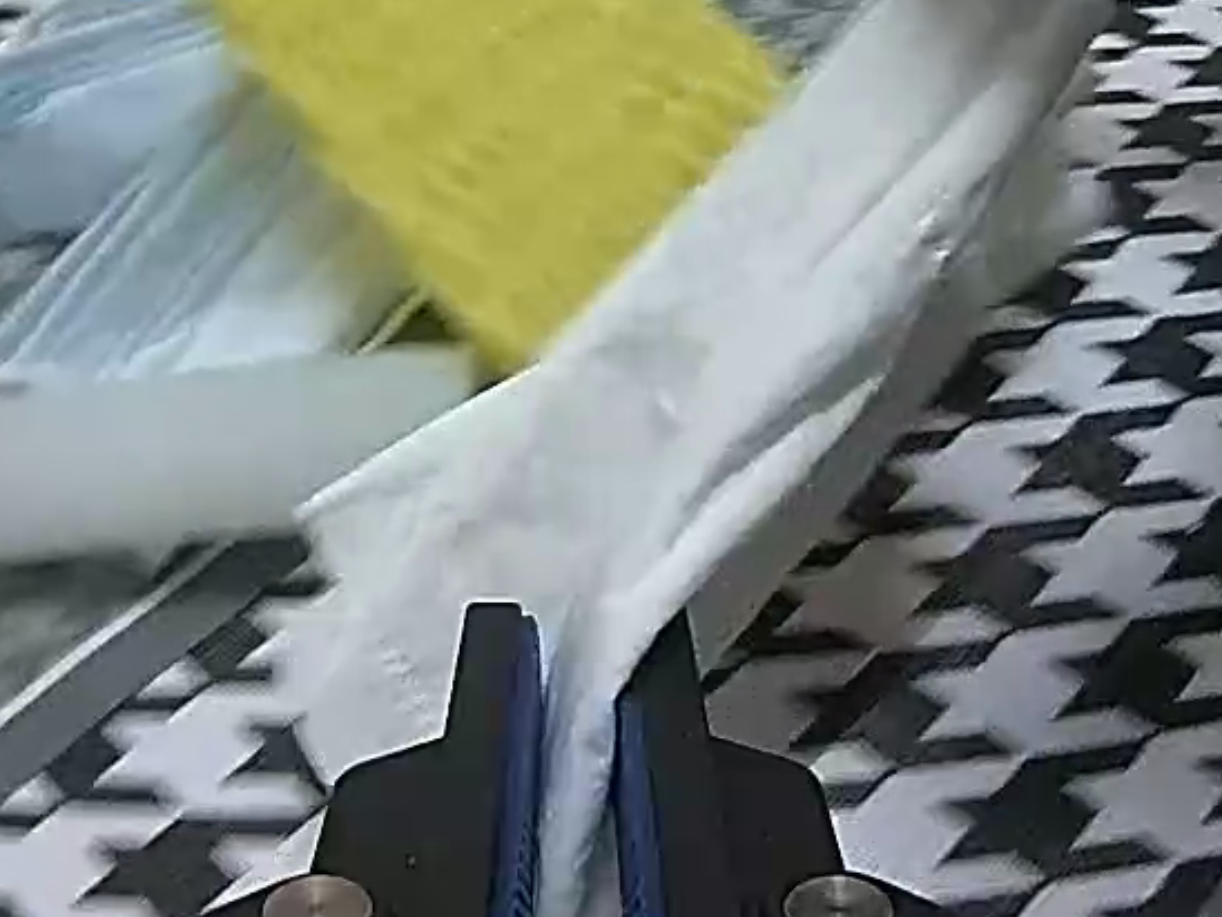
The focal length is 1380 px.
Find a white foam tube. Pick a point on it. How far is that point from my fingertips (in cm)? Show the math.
Where the fingertips would meet: pixel (565, 646), depth ≈ 13.1 cm
White foam tube: pixel (217, 451), depth ≈ 17.2 cm
Forward = object depth - fingertip depth = 17.2 - 13.1 = 4.1 cm
Right of the fingertips ≈ -4.5 cm
Down from the fingertips ≈ -1.4 cm
Distance = sqrt(forward^2 + right^2 + down^2) = sqrt(4.1^2 + (-4.5)^2 + (-1.4)^2) = 6.2 cm
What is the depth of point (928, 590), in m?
0.170
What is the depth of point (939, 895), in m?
0.142
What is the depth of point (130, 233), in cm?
19.2
